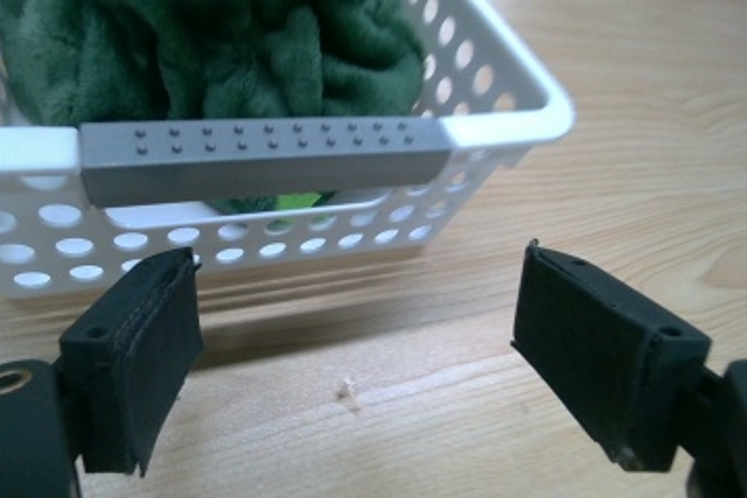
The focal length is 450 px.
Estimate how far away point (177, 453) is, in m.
0.13
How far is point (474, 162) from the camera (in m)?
0.13
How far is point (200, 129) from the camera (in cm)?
9.2
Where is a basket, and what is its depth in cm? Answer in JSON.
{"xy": [34, 196], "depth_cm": 9.7}
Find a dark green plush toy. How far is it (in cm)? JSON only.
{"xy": [111, 59], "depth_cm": 13.8}
